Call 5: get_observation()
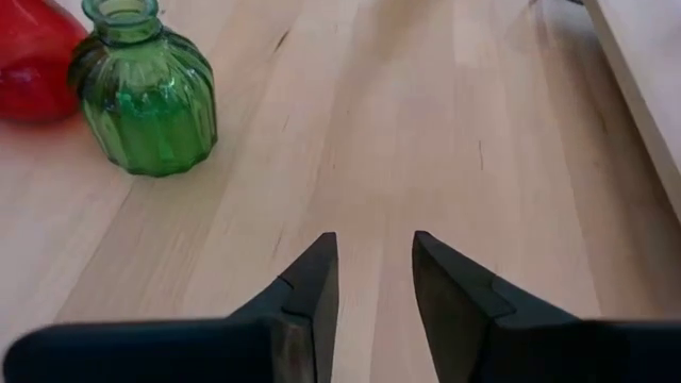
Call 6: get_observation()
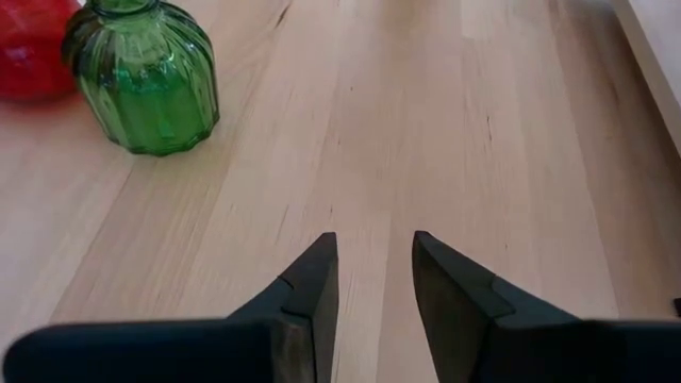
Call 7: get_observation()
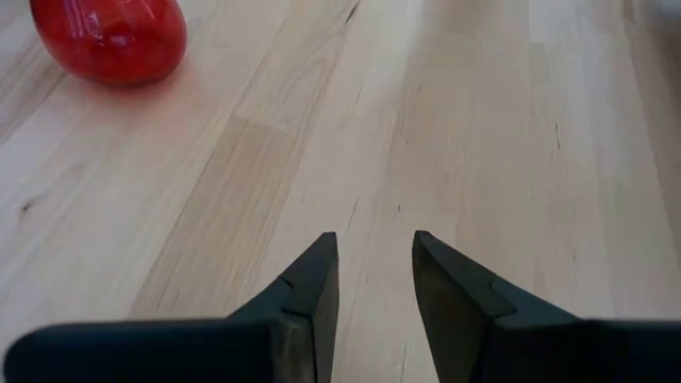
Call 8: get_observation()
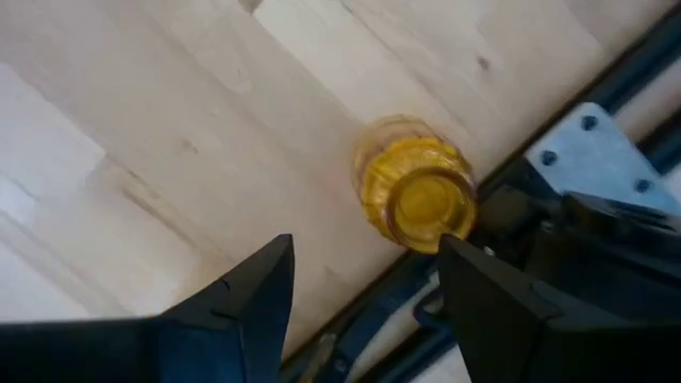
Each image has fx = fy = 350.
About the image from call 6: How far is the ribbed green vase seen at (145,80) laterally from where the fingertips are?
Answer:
9.7cm to the left
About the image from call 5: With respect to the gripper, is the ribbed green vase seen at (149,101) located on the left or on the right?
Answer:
left
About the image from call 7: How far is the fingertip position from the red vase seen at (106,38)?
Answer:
about 17.2cm
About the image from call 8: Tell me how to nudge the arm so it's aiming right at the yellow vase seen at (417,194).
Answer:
2.1cm to the right; 0.4cm up
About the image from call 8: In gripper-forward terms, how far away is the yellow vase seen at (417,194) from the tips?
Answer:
about 4.0cm
